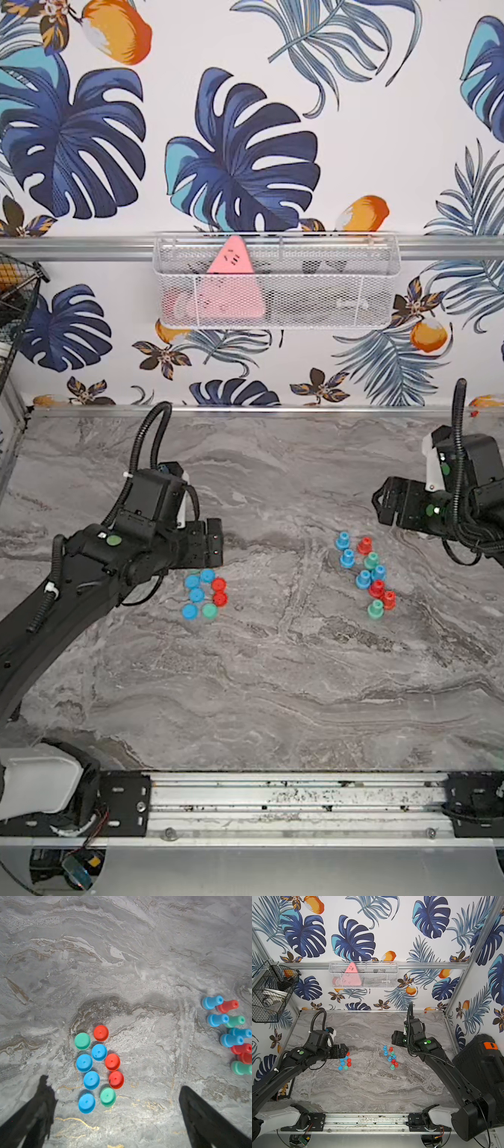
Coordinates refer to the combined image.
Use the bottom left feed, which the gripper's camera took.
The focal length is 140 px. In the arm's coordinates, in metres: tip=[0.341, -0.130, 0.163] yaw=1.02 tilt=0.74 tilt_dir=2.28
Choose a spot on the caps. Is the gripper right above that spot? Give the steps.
Caps: pixel (91, 1080)
Going straight down, the gripper lands at: (93, 1068)
Gap right in the picture ~ -0.003 m
Gap up in the picture ~ -0.017 m
Picture right, in the arm's axes = (cos(yaw), sin(yaw)) = (cos(1.02), sin(1.02)) = (0.523, 0.852)
Picture up, in the arm's axes = (-sin(yaw), cos(yaw)) = (-0.852, 0.523)
Move = gap right * picture right + gap up * picture up = -0.003 * (0.523, 0.852) + (-0.017) * (-0.852, 0.523) = (0.013, -0.011) m
New position = tip + move = (0.341, -0.130) + (0.013, -0.011) = (0.354, -0.141) m
Distance to move = sqrt(0.013**2 + (-0.011)**2) = 0.017 m
Lined up (within 0.02 m)? 0.017 < 0.02, so yes
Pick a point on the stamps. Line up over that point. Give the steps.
Stamps: pixel (231, 1039)
Going straight down, the gripper lands at: (93, 1068)
Gap right in the picture ~ 0.271 m
Gap up in the picture ~ 0.046 m
Picture right, in the arm's axes = (cos(yaw), sin(yaw)) = (cos(1.02), sin(1.02)) = (0.523, 0.852)
Picture up, in the arm's axes = (-sin(yaw), cos(yaw)) = (-0.852, 0.523)
Move = gap right * picture right + gap up * picture up = 0.271 * (0.523, 0.852) + 0.046 * (-0.852, 0.523) = (0.103, 0.255) m
New position = tip + move = (0.341, -0.130) + (0.103, 0.255) = (0.444, 0.125) m
Distance to move = sqrt(0.103**2 + 0.255**2) = 0.275 m
Lined up already (within 0.02 m)? 0.275 >= 0.02, so no
